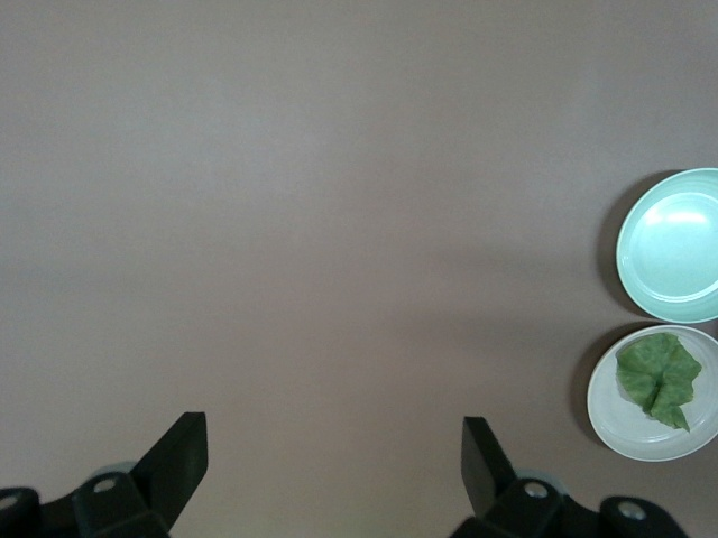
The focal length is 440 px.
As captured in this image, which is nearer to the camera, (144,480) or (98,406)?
(144,480)

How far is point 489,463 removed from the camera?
0.119 metres

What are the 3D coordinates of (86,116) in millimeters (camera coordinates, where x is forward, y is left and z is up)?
(556, 356, 204)

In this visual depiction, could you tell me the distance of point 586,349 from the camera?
0.599 meters

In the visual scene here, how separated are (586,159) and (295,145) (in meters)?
0.373

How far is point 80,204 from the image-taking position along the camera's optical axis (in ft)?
1.895

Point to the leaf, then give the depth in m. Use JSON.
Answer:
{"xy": [656, 380], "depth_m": 0.588}

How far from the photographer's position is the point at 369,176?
0.563 meters

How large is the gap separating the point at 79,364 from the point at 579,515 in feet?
2.279

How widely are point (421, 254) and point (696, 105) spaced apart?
388 millimetres

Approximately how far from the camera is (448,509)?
649 millimetres

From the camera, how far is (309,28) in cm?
53.2

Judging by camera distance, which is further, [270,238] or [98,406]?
[98,406]

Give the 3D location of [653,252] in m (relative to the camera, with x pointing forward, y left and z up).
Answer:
(0.562, -0.379, 0.028)

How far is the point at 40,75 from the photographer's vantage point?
0.549 metres

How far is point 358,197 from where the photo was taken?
1.865 feet

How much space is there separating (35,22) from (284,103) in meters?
0.322

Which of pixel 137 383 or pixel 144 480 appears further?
pixel 137 383
